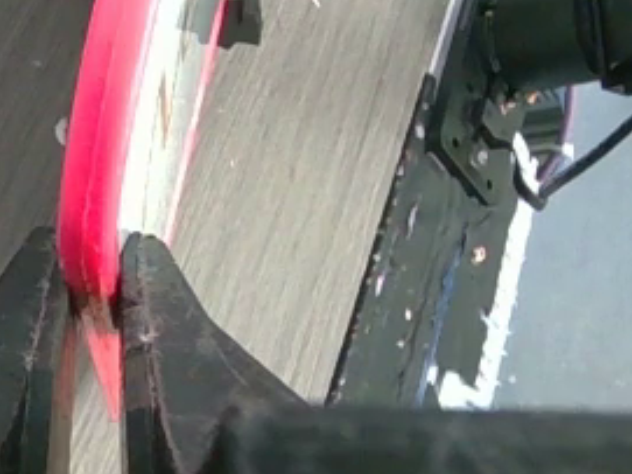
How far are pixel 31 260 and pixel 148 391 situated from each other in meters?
0.042

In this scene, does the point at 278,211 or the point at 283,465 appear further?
the point at 278,211

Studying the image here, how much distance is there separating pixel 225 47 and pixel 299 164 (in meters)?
0.073

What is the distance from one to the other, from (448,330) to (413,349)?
36mm

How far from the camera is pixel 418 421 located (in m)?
0.037

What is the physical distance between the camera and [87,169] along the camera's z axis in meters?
0.111

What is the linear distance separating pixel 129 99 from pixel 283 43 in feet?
1.262

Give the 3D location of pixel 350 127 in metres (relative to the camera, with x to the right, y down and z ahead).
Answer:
(0.016, -0.056, 0.526)

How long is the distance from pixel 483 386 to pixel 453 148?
134 mm

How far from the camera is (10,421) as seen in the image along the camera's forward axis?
7.9 cm

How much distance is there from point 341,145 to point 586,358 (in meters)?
0.280

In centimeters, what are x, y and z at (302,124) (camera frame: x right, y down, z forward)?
(-0.8, -5.4, 49.3)

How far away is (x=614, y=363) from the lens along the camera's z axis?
74.8cm

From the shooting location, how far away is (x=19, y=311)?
105 millimetres

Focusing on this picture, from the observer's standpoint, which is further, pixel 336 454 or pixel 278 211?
pixel 278 211

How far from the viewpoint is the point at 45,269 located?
0.121m

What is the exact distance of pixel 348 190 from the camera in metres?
0.519

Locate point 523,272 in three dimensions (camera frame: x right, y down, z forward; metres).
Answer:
(0.121, 0.019, 0.655)

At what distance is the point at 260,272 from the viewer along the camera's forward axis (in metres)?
0.461

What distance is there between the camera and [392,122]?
559 mm
